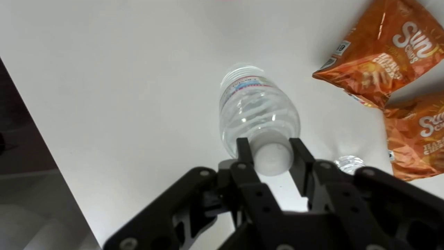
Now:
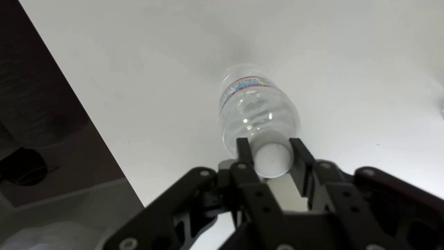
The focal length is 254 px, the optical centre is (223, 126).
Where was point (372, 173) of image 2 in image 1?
on the gripper
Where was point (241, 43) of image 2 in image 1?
[174, 91]
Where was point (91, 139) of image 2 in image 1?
hidden
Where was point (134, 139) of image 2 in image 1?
[76, 151]
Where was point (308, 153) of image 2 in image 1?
on the gripper
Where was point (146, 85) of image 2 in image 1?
[91, 109]
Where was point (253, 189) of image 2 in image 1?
on the gripper
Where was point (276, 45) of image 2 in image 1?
[202, 97]
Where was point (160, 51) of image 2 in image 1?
[106, 85]
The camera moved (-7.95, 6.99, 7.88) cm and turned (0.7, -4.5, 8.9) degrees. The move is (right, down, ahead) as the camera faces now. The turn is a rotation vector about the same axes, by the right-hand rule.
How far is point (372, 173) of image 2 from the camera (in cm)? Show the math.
Match in image 1: it moves with the camera, so can't triangulate
Depth by eye ≈ 11.8 cm
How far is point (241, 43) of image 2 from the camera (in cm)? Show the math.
Match in image 1: (174, 91)
Lens distortion: small
Without the rotation = (174, 91) rotated by (-0.7, 4.5, -8.9) degrees = (190, 101)
Shift in y = 101 - 43 = 58 px
Pixels from centre = 101 - 126 = -25 px
Depth = (focal length · move down - pixels from centre · move ahead) / shift = (254 · 6.99 - (-25) · 7.88) / 58 = (1775.46 - (-197)) / 58 = 1972.46 / 58 = 34.0 cm
